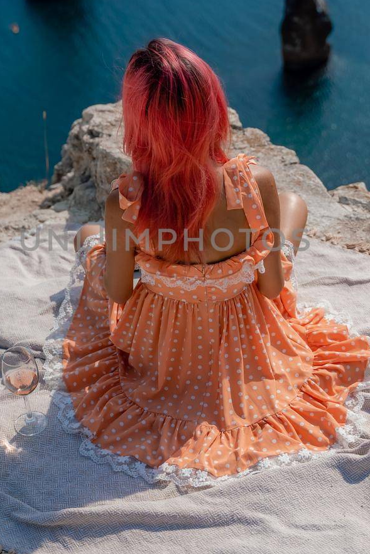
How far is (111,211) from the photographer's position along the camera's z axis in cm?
325

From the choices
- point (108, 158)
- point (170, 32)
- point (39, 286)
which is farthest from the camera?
point (170, 32)

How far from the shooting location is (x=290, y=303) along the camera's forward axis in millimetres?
3852

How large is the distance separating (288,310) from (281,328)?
23 centimetres

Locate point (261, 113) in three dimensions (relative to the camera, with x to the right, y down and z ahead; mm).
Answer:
(1095, -2344, 11243)

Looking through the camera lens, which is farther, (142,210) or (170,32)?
(170,32)

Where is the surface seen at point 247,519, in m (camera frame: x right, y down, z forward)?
(0.25, 0.96, 3.19)

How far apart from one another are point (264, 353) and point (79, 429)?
88cm

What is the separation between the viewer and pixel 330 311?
4092mm

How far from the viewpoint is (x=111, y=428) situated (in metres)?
3.50

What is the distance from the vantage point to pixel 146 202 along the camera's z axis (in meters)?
3.18

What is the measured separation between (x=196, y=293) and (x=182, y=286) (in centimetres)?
7

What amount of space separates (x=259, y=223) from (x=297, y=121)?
8.06 meters

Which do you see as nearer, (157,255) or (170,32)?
(157,255)

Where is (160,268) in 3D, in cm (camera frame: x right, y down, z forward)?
(-10, -4, 338)

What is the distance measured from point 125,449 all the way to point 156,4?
11223mm

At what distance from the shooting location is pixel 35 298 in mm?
4287

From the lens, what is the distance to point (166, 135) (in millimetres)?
2960

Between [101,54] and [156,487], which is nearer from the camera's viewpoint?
[156,487]

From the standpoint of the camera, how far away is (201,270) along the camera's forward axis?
3.36 meters

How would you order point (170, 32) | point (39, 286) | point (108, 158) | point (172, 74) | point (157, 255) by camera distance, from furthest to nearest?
1. point (170, 32)
2. point (108, 158)
3. point (39, 286)
4. point (157, 255)
5. point (172, 74)

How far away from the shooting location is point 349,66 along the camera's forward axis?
38.5 ft

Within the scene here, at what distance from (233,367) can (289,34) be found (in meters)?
8.95
